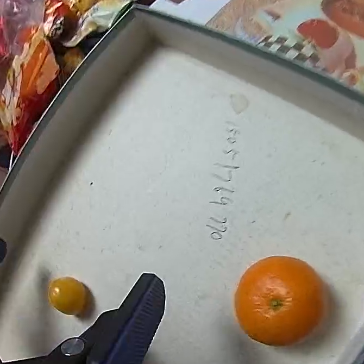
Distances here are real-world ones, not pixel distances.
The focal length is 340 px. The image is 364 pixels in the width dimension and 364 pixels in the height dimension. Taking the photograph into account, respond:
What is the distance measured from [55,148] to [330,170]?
0.541ft

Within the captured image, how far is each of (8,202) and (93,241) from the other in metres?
0.06

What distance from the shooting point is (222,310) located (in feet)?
0.51

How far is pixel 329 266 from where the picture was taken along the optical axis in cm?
14.1

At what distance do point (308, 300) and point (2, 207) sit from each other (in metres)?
0.18

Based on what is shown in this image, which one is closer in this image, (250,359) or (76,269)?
(250,359)

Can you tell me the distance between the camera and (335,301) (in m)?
0.14

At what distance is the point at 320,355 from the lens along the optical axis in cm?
13.1

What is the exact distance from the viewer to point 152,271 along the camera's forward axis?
17.4cm

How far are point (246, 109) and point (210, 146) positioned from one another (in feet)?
0.09

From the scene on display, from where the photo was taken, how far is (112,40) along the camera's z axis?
0.639 feet

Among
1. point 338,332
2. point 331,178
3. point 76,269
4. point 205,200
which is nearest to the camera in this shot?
point 338,332

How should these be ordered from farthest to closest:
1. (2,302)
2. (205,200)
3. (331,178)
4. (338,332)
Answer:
(2,302) → (205,200) → (331,178) → (338,332)

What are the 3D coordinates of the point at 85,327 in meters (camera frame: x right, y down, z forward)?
(-0.061, 0.084, 0.181)

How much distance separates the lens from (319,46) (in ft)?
0.58

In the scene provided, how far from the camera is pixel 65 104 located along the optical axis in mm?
196

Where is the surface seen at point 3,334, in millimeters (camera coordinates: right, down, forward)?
(-143, 109, 209)

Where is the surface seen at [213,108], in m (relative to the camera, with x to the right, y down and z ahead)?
(0.017, -0.042, 0.187)

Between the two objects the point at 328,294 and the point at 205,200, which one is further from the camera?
the point at 205,200

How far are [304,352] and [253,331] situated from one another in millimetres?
36

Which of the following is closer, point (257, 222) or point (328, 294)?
point (328, 294)

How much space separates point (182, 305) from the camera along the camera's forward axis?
163 millimetres

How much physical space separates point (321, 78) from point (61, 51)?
411 millimetres
